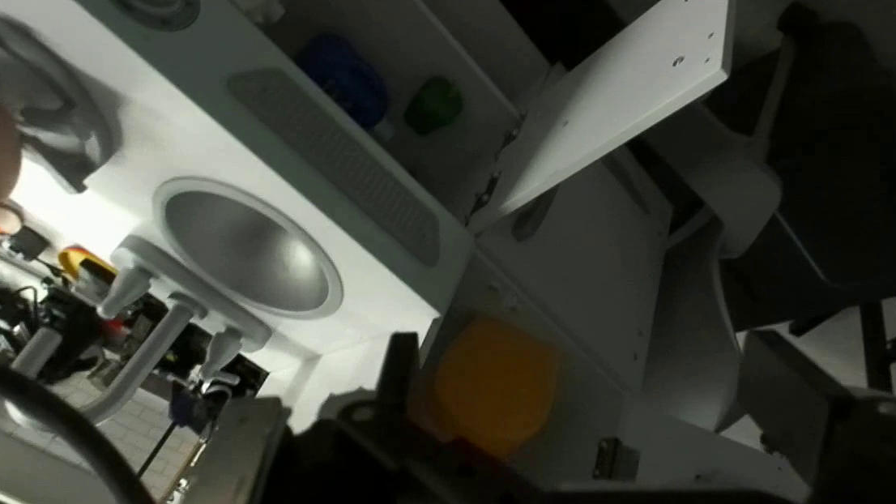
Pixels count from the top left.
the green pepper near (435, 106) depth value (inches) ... 23.7
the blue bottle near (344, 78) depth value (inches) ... 23.6
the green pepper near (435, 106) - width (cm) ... 6.4
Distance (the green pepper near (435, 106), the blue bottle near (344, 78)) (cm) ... 9.6
